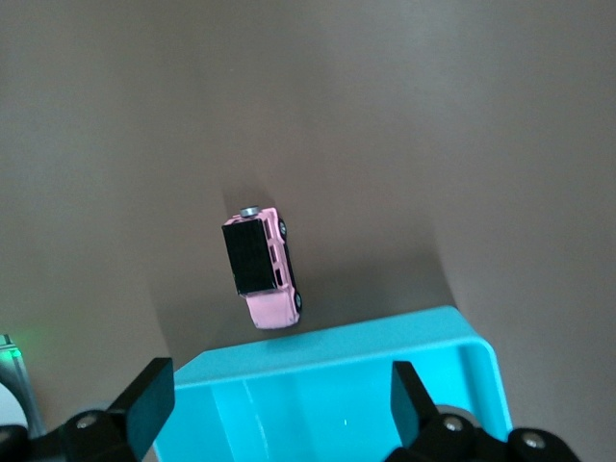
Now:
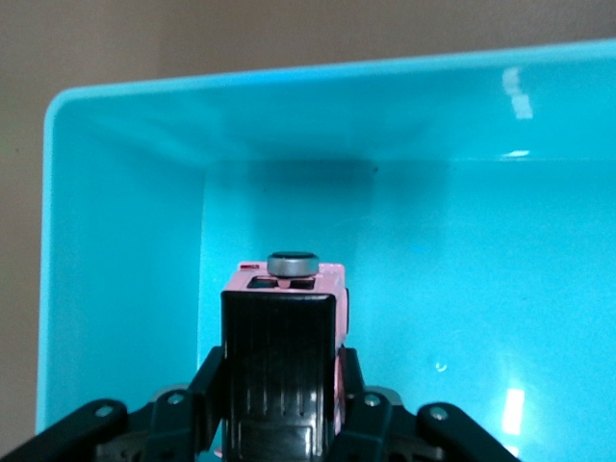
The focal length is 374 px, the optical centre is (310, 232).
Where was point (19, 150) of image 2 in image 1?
[84, 370]
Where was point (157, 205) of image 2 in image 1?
[190, 401]
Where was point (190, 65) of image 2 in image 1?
[173, 307]
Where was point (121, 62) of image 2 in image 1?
[131, 310]
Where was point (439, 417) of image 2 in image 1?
on the gripper
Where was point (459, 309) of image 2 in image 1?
[349, 397]
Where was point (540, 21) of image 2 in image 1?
[339, 261]
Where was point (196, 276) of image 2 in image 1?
[218, 415]
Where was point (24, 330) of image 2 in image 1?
out of view
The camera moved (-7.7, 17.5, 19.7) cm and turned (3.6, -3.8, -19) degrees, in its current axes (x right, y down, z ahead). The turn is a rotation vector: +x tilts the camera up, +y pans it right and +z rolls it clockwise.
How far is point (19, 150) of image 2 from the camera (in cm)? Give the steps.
In image 1: (84, 370)
Lens distortion: small
Corrected for the turn = (84, 370) rotated by (-3.6, 3.8, 19) degrees = (77, 314)
Shift in y = 314 - 150 = 164 px
Pixels from centre = 314 - 232 = 82 px
Depth = (focal length × move down - pixels from centre × move ahead) / shift = (374 × 17.5 - 82 × 19.7) / 164 = (6545 - 1615.4) / 164 = 4929.6 / 164 = 30.1 cm
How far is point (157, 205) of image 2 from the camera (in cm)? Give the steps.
In image 1: (190, 401)
Lens distortion: small
Corrected for the turn = (190, 401) rotated by (-3.6, 3.8, 19) degrees = (162, 380)
Shift in y = 380 - 205 = 175 px
Pixels from centre = 380 - 232 = 148 px
Depth = (focal length × move down - pixels from centre × move ahead) / shift = (374 × 17.5 - 148 × 19.7) / 175 = (6545 - 2915.6) / 175 = 3629.4 / 175 = 20.7 cm
